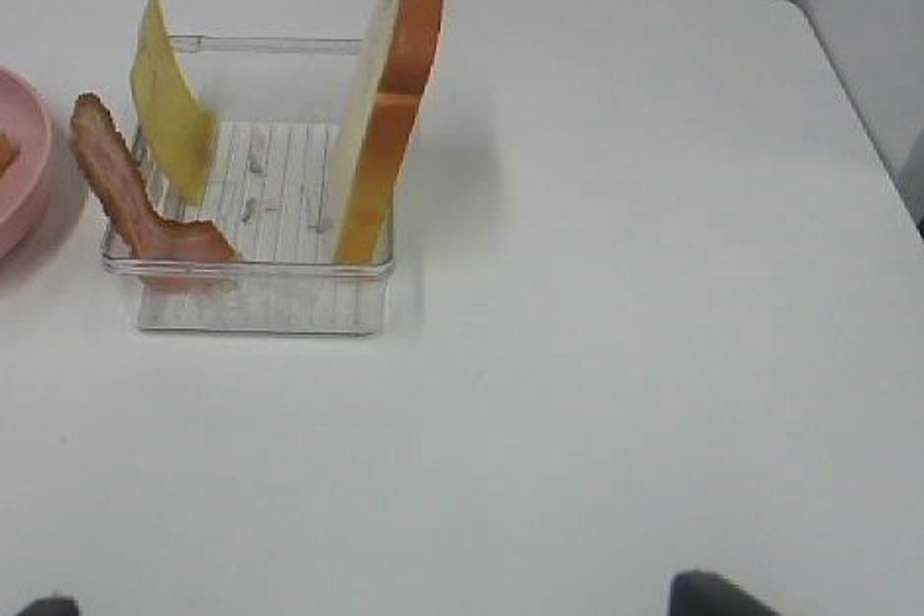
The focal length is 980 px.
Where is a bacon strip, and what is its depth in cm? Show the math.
Position in the image: (107, 162)
Opposite edges: (70, 126), (194, 261)
Span in the image = √((194 − 70)² + (261 − 126)²) = 183 px
Real span ≈ 7.9 cm
Depth = focal length × real span ÷ span in the image = 980 × 7.9 ÷ 183 = 42.3 cm
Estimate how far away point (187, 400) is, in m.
0.45
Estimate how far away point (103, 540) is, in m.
0.40
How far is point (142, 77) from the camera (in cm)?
50.0
